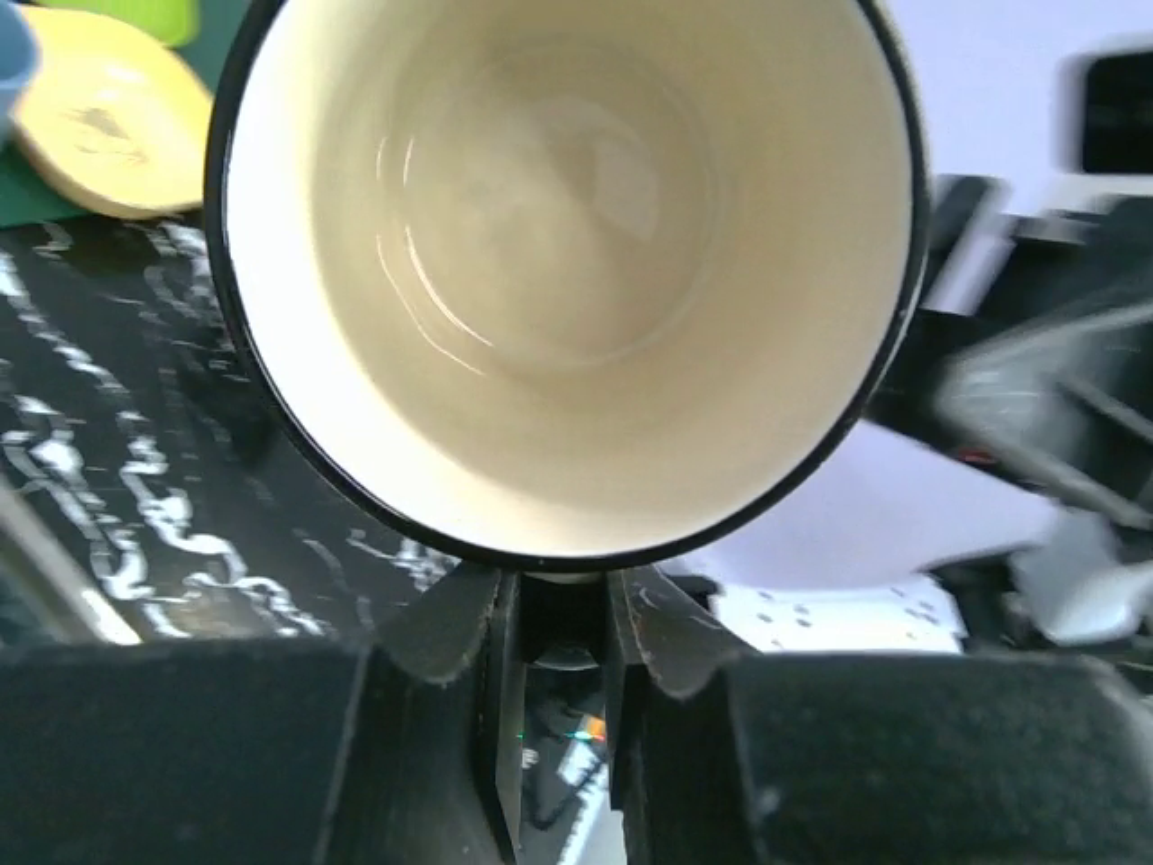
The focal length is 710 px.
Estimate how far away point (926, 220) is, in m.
0.089
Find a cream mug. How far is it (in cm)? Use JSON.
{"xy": [566, 265], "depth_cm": 12.7}
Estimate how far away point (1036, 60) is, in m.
0.520
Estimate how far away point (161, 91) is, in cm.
49.7
